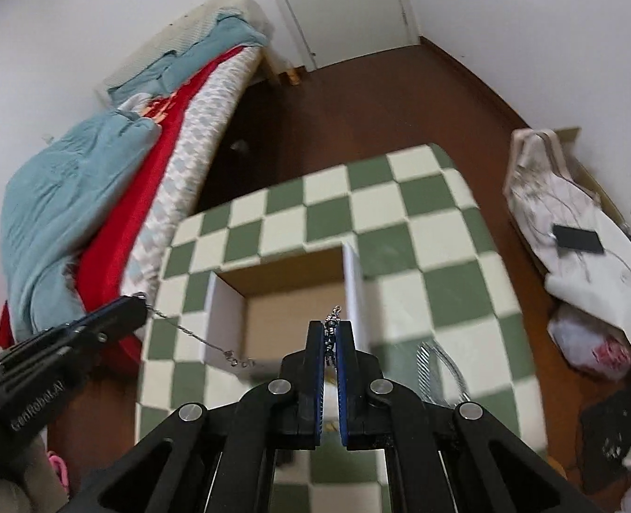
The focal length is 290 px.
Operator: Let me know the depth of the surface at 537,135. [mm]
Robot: 513 mm
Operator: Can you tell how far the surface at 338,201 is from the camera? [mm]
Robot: 445 mm
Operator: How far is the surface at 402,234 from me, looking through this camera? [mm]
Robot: 372 mm
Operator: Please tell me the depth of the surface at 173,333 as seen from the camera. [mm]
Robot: 426 mm
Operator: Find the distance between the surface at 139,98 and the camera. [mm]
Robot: 1519 mm
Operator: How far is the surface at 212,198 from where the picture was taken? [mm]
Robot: 1405 mm
